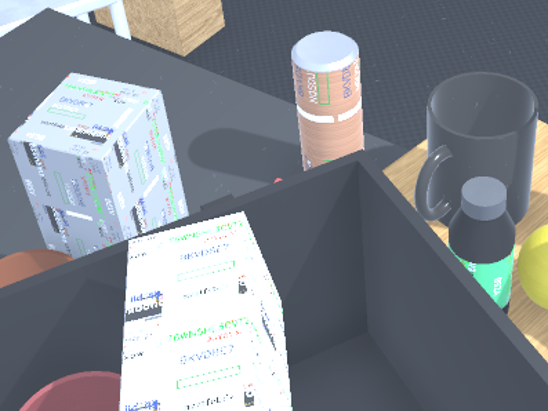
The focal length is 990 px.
<question>Could you tell me how far apart the spot at pixel (24, 72) and the can located at (327, 97) really are, in cm?</question>
<answer>39.5 cm</answer>
<question>How far does the spot at pixel (247, 65) sit from the spot at pixel (213, 229), in cm?</question>
<answer>204.2 cm</answer>
<question>Camera distance of the can located at (327, 97), in cm?</question>
<answer>77.3 cm</answer>
<question>Checking: how far is the spot at pixel (213, 229) from my camera right now, in cm?</question>
<answer>53.8 cm</answer>
<question>Ranking the spot at pixel (24, 72) and the spot at pixel (13, 195) by distance from the camera, which comes out farther?</question>
<answer>The spot at pixel (24, 72)</answer>
<question>How far is the spot at pixel (178, 258) away from the spot at pixel (193, 174), in cm?</question>
<answer>36.1 cm</answer>
